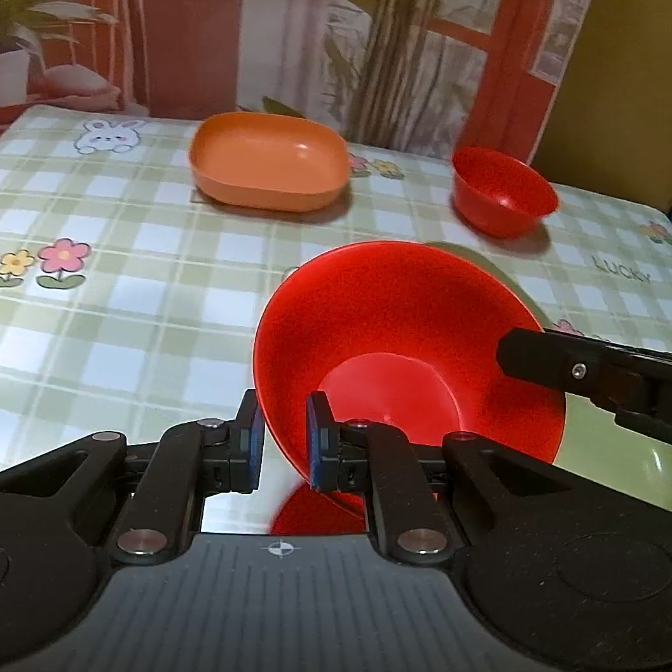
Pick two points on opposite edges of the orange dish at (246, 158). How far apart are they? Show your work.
Actual size ≈ 15.2 cm
Opposite edges: (188, 153), (349, 170)
Apparent size = √((349 - 188)² + (170 - 153)²) = 162 px
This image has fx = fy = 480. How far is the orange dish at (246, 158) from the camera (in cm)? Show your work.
Distance from the camera = focal length × actual size / apparent size = 480 × 15.2 / 162 = 45.0 cm
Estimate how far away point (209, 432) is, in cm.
10.6
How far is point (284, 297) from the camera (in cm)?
18.1
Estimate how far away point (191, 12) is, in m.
0.461
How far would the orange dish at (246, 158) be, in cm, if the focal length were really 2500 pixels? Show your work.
Distance from the camera = focal length × actual size / apparent size = 2500 × 15.2 / 162 = 234.6 cm
